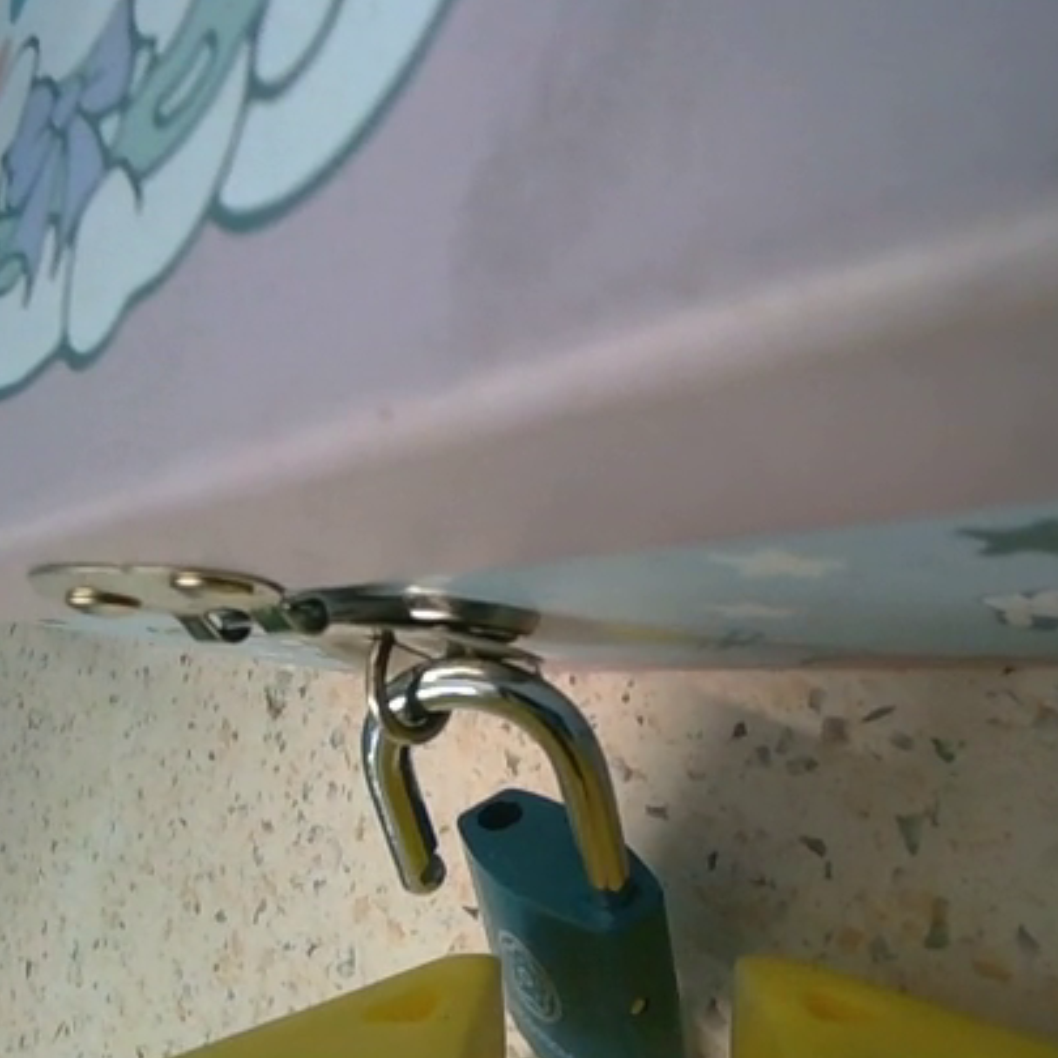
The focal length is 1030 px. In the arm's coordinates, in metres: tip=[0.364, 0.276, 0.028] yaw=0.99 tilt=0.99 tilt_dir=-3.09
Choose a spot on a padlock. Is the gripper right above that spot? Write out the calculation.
Padlock: at (578, 973)
Where the gripper would land: (617, 1004)
Error right in the picture: about -0.002 m
Error up in the picture: about 0.003 m
Picture right, in the arm's axes = (cos(yaw), sin(yaw)) = (cos(0.99), sin(0.99)) = (0.549, 0.836)
Picture up, in the arm's axes = (-sin(yaw), cos(yaw)) = (-0.836, 0.549)
Move = error right * picture right + error up * picture up = -0.002 * (0.549, 0.836) + 0.003 * (-0.836, 0.549) = (-0.004, 0.000) m
Goal = tip + move = (0.364, 0.276) + (-0.004, 0.000) = (0.360, 0.276) m
Distance to move = sqrt((-0.004)^2 + 0.000^2) = 0.004 m
Lined up (within 0.02 m)? 0.004 < 0.02, so yes
